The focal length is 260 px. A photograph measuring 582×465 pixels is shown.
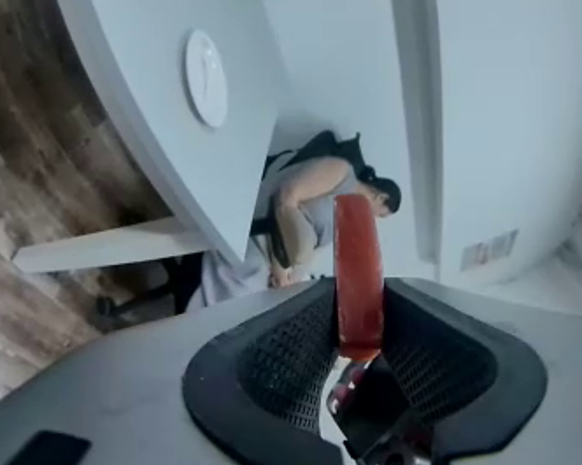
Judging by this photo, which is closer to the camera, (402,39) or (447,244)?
(402,39)

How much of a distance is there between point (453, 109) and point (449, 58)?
0.272 meters

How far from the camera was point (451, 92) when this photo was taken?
3.130 ft

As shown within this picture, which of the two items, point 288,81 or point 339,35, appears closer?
point 339,35

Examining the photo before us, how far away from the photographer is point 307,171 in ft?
3.143

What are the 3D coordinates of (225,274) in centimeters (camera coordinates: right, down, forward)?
(-19.6, 12.8, 83.0)

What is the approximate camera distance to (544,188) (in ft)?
4.680

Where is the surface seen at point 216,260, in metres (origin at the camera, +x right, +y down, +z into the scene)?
(-0.227, 0.089, 0.847)

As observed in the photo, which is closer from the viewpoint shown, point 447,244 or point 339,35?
point 339,35

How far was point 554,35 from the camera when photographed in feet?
2.080

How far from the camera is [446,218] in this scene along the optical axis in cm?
163.8

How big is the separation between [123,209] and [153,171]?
89.3 centimetres

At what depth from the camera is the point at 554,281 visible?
6.721ft

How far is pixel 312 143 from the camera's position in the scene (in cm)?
107.5

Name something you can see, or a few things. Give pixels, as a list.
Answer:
- meat [358, 269]

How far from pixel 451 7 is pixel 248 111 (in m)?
0.950

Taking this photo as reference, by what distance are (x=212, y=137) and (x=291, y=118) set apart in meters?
0.957

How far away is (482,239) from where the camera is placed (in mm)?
1856
